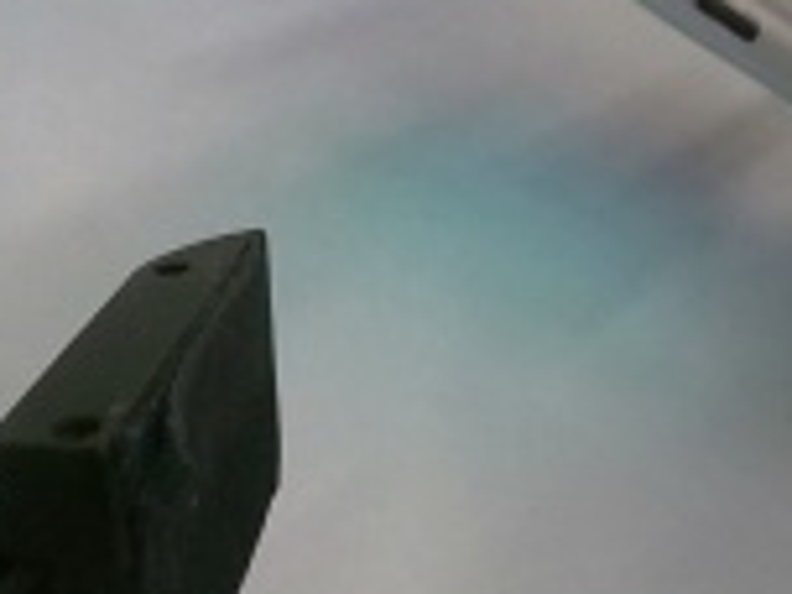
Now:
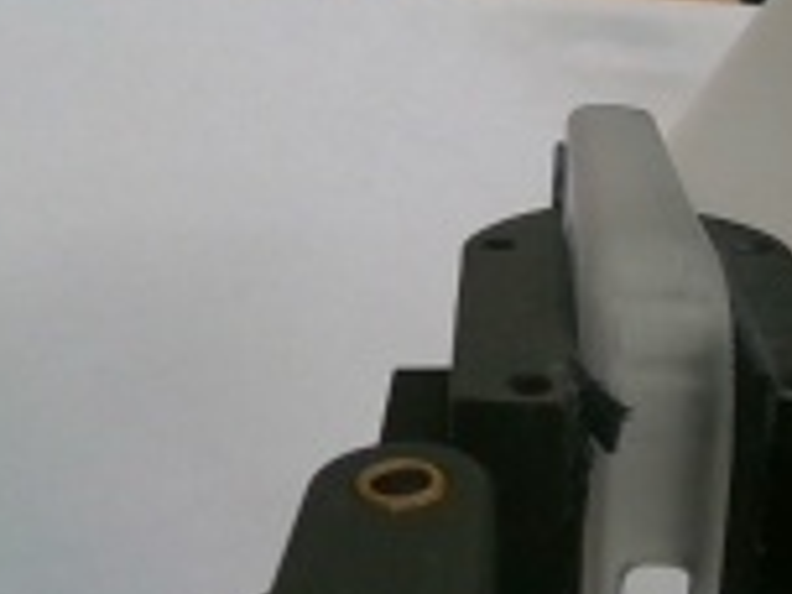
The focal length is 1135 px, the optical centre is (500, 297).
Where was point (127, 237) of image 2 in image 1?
out of view
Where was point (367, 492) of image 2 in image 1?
on the gripper
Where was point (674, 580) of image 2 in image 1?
moved
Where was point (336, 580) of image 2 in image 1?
on the gripper
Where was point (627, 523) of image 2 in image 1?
moved
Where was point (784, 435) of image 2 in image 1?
on the gripper
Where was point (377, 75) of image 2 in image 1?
out of view
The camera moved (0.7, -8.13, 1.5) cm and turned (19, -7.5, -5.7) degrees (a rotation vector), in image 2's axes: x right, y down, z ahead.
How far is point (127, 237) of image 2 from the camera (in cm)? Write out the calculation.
Match in image 1: out of view, so can't triangulate
Depth by eye ~ 27.9 cm
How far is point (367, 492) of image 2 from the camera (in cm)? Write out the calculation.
Match in image 1: it moves with the camera, so can't triangulate
Depth by eye ~ 7.5 cm
